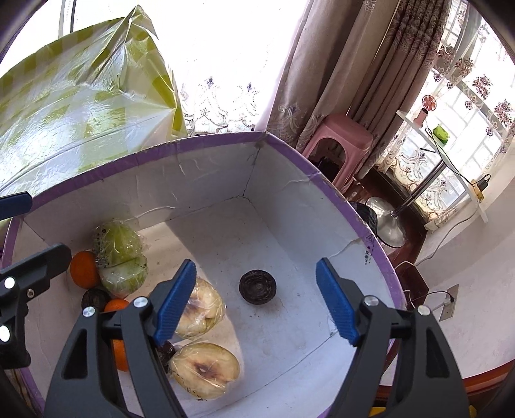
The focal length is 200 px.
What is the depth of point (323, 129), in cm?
91.8
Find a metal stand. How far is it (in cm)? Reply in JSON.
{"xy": [386, 222], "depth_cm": 119.0}
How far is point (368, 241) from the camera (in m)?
0.163
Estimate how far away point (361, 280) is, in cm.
17.2
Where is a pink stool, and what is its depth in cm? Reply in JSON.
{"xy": [347, 128], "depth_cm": 88.3}
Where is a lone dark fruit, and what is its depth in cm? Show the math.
Location: (257, 286)
Edges: (238, 287), (276, 287)
Size in the image = 276 - 238 = 38 px
Physical size: about 4.0 cm
Depth = focal length * physical size / size in the image = 200 * 4.0 / 38 = 21.1 cm
